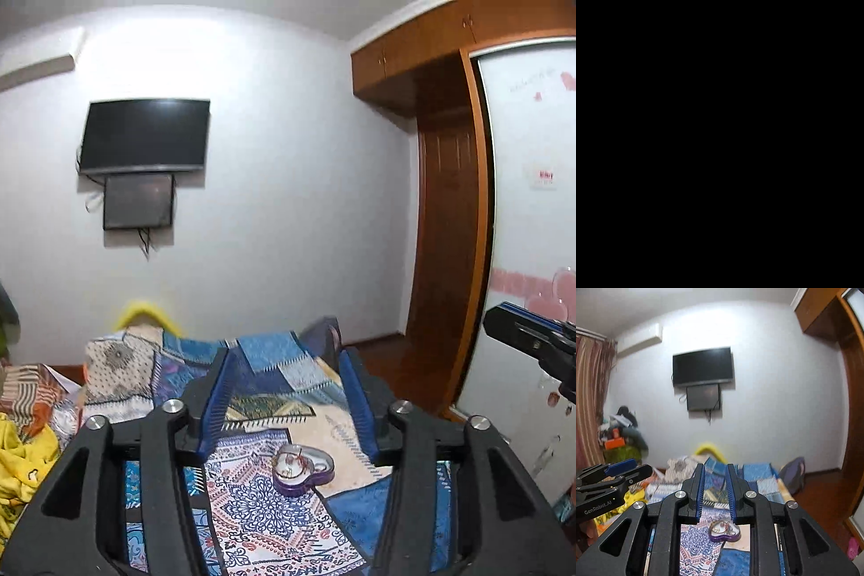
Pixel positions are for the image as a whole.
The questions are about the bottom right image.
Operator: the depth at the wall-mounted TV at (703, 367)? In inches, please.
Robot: 58.4
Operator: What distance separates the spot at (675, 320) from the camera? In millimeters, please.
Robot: 1446
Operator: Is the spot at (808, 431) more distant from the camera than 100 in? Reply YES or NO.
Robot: NO
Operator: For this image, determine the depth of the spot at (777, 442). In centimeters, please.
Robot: 159.7
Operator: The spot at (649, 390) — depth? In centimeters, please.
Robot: 167.5
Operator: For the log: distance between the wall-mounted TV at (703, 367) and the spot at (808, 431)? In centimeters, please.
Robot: 154.4
